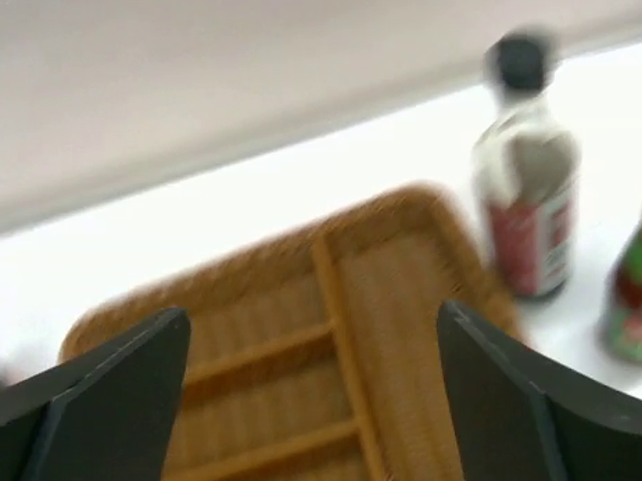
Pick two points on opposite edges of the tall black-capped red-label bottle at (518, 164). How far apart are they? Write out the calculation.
Physical size: about 6.3 cm
Endpoints: (473, 164), (578, 164)
Size in the image = 578 - 473 = 105 px
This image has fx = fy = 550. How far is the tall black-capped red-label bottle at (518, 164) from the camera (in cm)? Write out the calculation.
Depth = focal length * physical size / size in the image = 550 * 6.3 / 105 = 33.0 cm
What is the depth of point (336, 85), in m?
0.634
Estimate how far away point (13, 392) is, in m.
0.089
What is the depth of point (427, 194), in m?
0.484
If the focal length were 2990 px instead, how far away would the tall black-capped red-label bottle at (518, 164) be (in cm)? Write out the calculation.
Depth = focal length * physical size / size in the image = 2990 * 6.3 / 105 = 179.4 cm
